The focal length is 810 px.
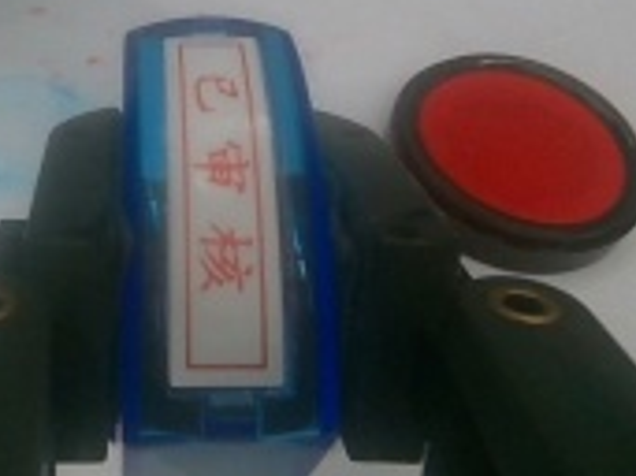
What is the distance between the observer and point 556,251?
0.22 metres

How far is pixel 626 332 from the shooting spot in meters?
0.22

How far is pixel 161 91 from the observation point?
0.296ft

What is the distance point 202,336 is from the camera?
8.2 centimetres

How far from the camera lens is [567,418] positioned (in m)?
0.06

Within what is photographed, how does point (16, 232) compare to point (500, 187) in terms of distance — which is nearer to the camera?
point (16, 232)

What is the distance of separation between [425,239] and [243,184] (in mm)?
20

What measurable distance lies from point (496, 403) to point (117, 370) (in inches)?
1.40

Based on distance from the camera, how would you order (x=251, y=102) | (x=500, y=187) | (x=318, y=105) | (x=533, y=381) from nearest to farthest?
(x=533, y=381) < (x=251, y=102) < (x=500, y=187) < (x=318, y=105)

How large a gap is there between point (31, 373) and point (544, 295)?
0.05m

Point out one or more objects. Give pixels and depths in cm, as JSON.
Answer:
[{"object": "blue stamp", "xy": [213, 198], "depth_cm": 8.6}]

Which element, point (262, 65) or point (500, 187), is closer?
point (262, 65)

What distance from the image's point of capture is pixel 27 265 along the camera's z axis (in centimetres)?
7.3

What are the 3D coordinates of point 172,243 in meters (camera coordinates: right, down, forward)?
(-0.015, 0.001, 0.084)

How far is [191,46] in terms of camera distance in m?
0.09

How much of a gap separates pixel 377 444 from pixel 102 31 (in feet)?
0.64

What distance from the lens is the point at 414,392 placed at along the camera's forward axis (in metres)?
0.09

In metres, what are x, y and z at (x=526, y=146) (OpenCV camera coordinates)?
(0.055, -0.026, 0.237)
